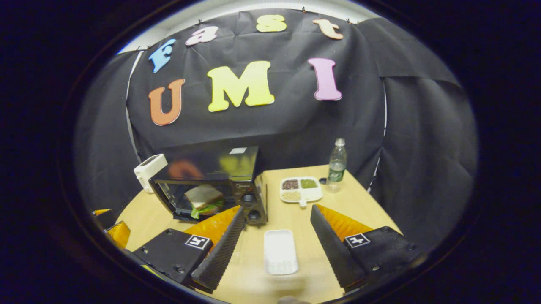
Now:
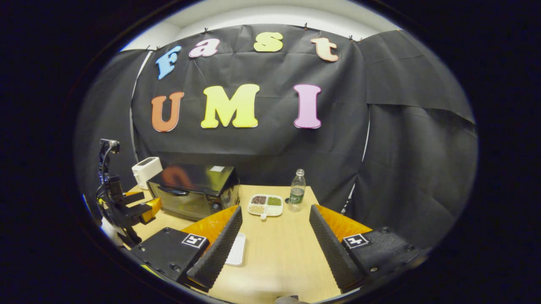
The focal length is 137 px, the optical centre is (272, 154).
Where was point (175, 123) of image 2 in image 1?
[178, 112]
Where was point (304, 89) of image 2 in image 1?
[319, 62]
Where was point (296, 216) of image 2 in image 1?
[336, 197]
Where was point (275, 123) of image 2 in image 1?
[294, 97]
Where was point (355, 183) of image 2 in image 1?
[380, 157]
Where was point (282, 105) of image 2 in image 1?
[299, 79]
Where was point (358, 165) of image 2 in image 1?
[381, 138]
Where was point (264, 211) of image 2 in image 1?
[301, 197]
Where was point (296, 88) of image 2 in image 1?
[310, 61]
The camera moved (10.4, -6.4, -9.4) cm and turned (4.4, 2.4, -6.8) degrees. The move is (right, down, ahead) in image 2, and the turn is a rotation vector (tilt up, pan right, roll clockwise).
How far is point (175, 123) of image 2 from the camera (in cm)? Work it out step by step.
Match in image 1: (178, 112)
Lens distortion: too large to triangulate
Depth by eye ≈ 73.4 cm
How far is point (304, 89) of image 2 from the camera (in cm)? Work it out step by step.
Match in image 1: (319, 62)
Lens distortion: too large to triangulate
Depth by eye ≈ 70.4 cm
